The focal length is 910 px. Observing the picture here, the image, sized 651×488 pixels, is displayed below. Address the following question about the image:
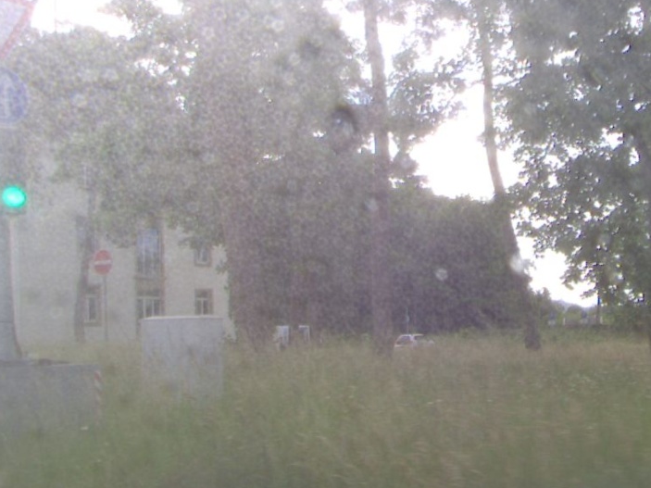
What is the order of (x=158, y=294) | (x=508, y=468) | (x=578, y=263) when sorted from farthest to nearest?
(x=158, y=294) > (x=578, y=263) > (x=508, y=468)

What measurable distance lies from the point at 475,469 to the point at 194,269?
5406 centimetres

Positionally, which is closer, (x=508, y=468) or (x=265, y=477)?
(x=508, y=468)

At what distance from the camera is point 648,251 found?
66.0 ft

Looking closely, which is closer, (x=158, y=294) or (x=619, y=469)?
(x=619, y=469)

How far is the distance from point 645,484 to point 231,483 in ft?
7.04

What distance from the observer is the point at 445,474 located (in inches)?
168

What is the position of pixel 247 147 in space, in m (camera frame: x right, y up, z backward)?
(-1.31, 1.60, -16.63)

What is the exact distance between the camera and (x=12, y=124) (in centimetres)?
1032

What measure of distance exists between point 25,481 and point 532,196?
14071 millimetres

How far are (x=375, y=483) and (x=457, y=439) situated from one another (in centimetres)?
54

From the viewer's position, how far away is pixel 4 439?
758 cm

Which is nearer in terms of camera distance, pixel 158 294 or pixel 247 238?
pixel 247 238

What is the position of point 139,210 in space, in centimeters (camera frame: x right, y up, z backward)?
(-494, 81, -2583)

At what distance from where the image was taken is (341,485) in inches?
192

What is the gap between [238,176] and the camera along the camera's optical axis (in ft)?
44.1

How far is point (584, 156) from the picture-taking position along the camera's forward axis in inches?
848

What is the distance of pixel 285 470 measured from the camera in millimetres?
4504

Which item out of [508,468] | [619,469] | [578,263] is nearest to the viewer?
[619,469]

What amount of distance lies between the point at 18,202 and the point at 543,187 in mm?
11588

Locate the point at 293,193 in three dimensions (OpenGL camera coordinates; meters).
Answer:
(-0.74, 1.17, -23.20)

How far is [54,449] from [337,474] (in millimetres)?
2751

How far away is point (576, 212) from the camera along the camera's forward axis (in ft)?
59.5
